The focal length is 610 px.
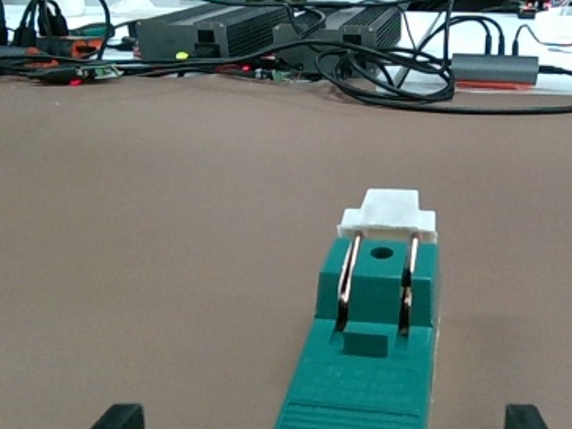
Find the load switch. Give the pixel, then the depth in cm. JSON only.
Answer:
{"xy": [354, 407], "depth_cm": 17.8}

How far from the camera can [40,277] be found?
1.079 ft

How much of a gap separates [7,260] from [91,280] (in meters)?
0.058

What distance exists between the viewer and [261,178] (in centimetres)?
43.1

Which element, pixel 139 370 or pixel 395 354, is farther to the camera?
pixel 139 370

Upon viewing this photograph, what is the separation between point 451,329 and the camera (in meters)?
0.260

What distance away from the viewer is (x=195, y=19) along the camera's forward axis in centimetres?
77.6

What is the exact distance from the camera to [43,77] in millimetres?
726

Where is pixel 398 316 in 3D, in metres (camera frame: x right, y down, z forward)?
(0.039, 0.036, 0.209)

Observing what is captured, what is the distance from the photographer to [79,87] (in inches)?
27.50

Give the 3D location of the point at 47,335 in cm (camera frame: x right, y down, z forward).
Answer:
(-10.2, 5.3, 28.2)

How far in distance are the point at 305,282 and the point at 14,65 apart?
59.8cm

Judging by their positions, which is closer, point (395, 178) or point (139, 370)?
point (139, 370)

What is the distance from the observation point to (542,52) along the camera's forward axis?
82.2 centimetres

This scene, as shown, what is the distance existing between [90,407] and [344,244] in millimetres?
112

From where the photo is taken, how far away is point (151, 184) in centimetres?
43.4

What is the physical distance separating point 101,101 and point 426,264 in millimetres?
505

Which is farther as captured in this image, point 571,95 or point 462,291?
point 571,95
